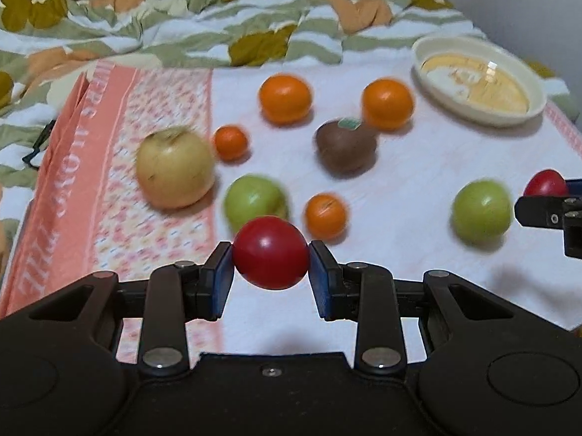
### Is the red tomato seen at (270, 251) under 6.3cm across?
Yes.

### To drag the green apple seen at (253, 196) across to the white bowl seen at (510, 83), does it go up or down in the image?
up

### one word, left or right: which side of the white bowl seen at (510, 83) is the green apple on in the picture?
left

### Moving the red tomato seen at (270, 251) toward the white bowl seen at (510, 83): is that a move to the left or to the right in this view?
right

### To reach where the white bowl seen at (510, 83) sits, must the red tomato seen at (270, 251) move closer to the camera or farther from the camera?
farther

